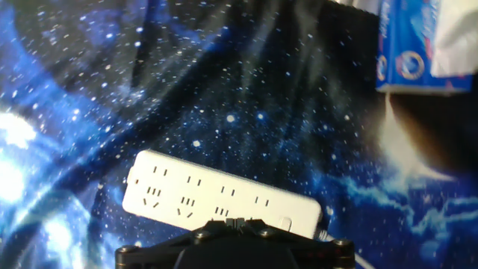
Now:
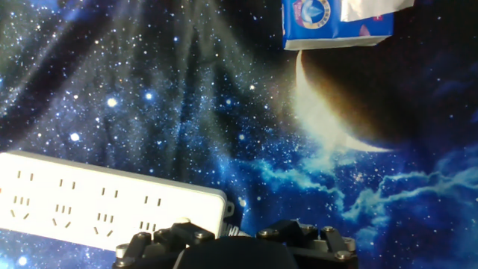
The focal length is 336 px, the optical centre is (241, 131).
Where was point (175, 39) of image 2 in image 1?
[288, 73]
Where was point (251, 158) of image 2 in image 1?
[339, 175]
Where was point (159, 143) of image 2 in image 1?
[264, 155]
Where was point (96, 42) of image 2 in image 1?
[224, 69]
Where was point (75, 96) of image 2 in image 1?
[201, 111]
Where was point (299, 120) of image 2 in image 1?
[383, 148]
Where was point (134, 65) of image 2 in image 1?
[252, 90]
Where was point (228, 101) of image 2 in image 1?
[325, 127]
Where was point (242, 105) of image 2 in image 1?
[336, 131]
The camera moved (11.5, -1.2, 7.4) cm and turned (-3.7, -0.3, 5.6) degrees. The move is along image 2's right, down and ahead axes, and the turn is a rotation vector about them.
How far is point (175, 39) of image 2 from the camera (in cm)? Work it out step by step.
In image 1: (288, 73)
Lens distortion: small
With the camera's turn undone = (288, 73) rotated by (3.7, 0.3, -5.6) degrees = (283, 46)
Parallax in x = 283 − 175 = 108 px
Pixels from centre = 283 − 241 = 42 px
Depth = (focal length × move right − pixels from centre × move ahead) / parallax = (336 × 11.5 − 42 × 7.4) / 108 = (3864 − 310.8) / 108 = 3553.2 / 108 = 32.9 cm
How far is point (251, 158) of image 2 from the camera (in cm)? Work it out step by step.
In image 1: (339, 175)
Lens distortion: small
With the camera's turn undone = (339, 175) rotated by (3.7, 0.3, -5.6) degrees = (343, 143)
Parallax in x = 343 − 251 = 92 px
Pixels from centre = 343 − 241 = 102 px
Depth = (focal length × move right − pixels from centre × move ahead) / parallax = (336 × 11.5 − 102 × 7.4) / 92 = (3864 − 754.8) / 92 = 3109.2 / 92 = 33.8 cm
